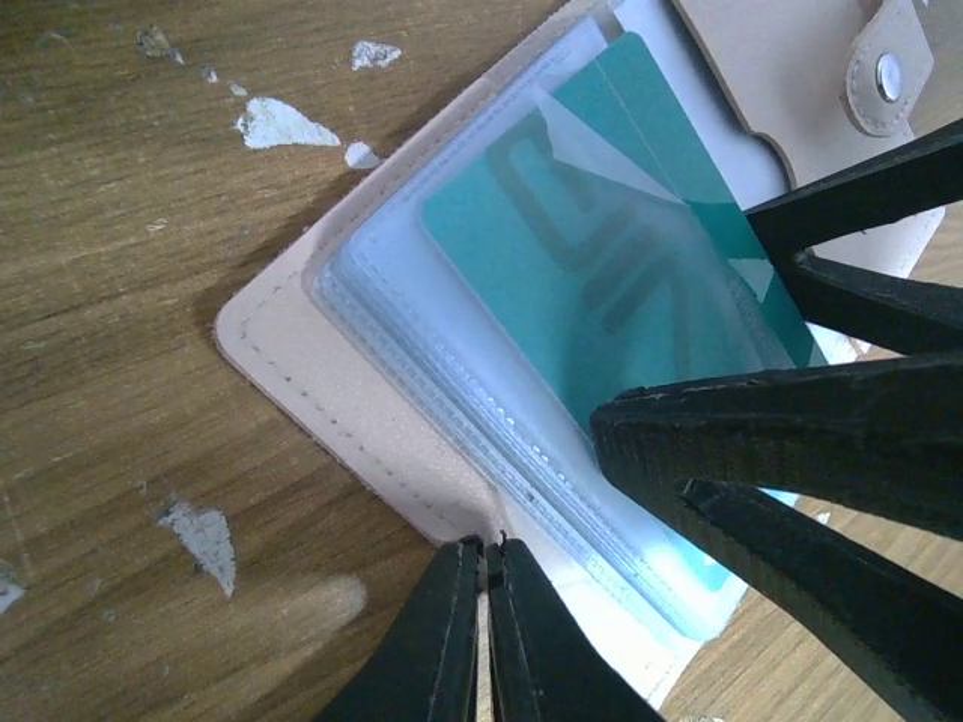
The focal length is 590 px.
Compared with the spot now at the image centre, does the beige card holder at (276,334) slip out of the picture later or earlier when the camera turns right?
Options: earlier | later
-> earlier
For the part of the beige card holder at (276,334) to be deleted by the crop, which half of the frame should be trimmed off, left or right?
Options: right | left
-> left
